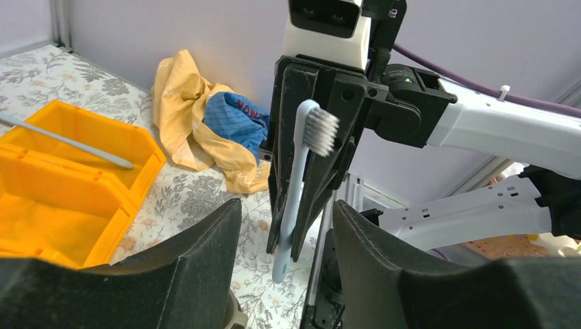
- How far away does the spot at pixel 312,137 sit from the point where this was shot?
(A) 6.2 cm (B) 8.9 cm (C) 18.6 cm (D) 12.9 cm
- (D) 12.9 cm
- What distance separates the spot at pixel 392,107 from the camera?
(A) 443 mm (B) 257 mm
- (B) 257 mm
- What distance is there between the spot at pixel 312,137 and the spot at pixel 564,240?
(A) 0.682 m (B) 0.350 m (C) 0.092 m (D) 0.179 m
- (A) 0.682 m
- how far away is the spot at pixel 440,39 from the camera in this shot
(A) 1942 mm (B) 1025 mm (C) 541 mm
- (C) 541 mm
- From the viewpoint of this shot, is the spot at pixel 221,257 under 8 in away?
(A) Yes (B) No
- (A) Yes
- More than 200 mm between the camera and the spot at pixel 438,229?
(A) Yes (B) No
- (A) Yes
